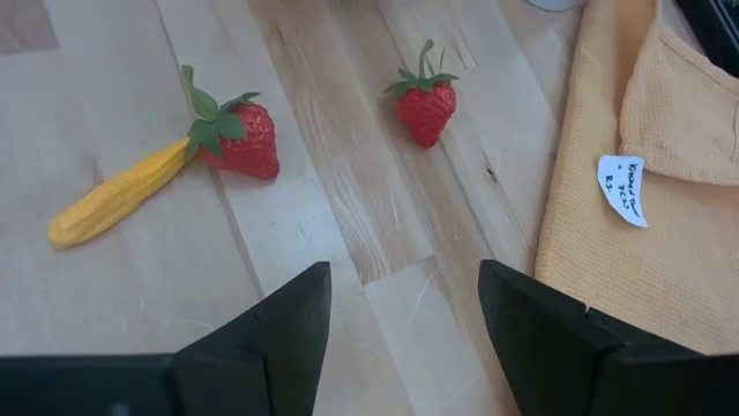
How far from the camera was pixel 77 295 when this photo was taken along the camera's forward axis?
0.465 feet

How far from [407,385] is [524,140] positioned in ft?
0.546

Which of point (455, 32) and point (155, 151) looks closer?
point (155, 151)

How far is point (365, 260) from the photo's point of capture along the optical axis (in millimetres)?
185

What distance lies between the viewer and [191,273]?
157 millimetres

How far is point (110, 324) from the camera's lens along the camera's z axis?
5.63 inches

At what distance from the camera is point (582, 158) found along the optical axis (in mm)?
244

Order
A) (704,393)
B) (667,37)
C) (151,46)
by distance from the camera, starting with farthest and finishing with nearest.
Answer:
(667,37)
(151,46)
(704,393)

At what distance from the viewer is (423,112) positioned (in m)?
0.194

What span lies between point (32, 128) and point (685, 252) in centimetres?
37.1

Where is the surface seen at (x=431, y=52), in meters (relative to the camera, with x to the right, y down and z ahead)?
(0.038, -0.099, 0.236)

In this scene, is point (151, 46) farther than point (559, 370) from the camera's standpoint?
Yes

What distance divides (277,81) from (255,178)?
55mm

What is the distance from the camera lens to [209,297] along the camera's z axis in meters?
0.157

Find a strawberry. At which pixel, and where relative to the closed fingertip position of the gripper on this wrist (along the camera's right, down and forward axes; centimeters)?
(240, 139), offset (-6.3, -4.7, 4.0)

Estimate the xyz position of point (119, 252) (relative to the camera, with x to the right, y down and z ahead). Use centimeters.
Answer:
(-10.2, 1.7, 15.0)

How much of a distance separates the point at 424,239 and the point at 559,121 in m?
0.142

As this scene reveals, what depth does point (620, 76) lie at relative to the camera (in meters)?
0.278

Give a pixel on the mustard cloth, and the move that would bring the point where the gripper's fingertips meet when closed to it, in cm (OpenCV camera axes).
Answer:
(658, 175), offset (19.2, -4.3, 15.2)
